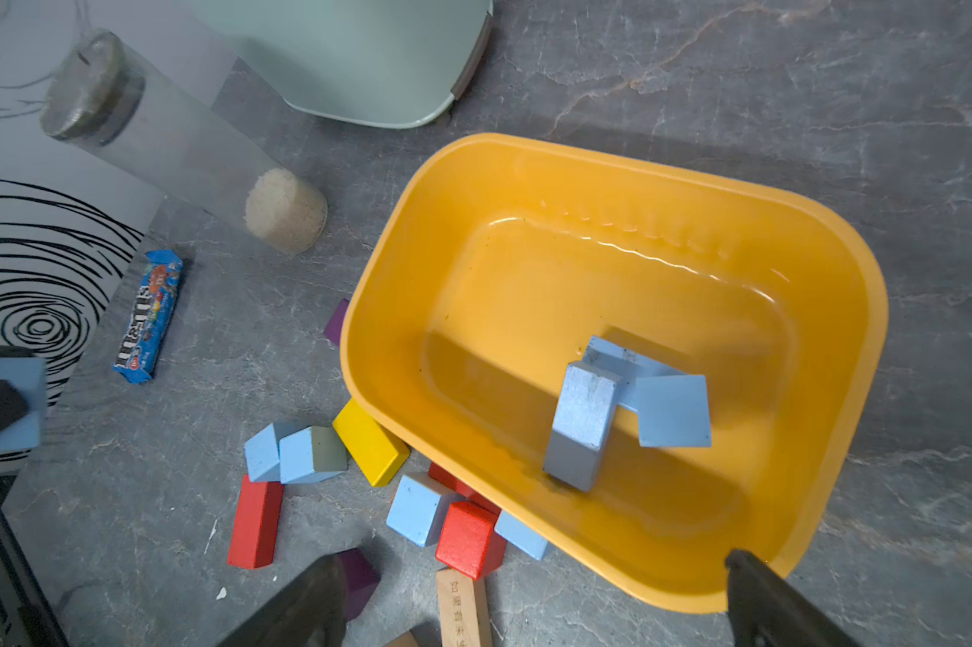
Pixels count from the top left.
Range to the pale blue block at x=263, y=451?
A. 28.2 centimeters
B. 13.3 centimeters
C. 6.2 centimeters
A.

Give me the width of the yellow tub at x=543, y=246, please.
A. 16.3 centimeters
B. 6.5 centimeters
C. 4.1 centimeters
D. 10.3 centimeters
A.

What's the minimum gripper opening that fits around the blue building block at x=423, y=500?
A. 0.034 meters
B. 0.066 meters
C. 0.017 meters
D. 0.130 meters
A.

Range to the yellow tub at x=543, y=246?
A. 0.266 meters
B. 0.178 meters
A.

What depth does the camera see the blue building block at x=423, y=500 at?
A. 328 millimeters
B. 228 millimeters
B.

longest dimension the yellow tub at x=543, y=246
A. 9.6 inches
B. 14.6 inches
A.

